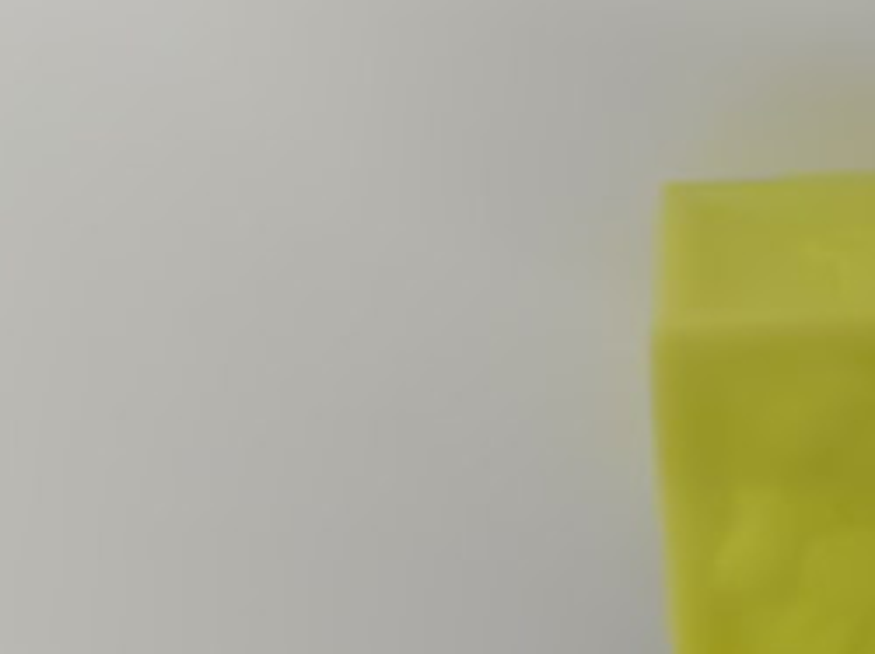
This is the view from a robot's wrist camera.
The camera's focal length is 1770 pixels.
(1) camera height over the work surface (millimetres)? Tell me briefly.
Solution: The camera is at 237 mm.
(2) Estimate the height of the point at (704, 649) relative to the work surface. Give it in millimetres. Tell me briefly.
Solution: It's 54 mm up.
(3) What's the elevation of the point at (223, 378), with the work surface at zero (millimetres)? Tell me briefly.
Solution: It's 0 mm up.
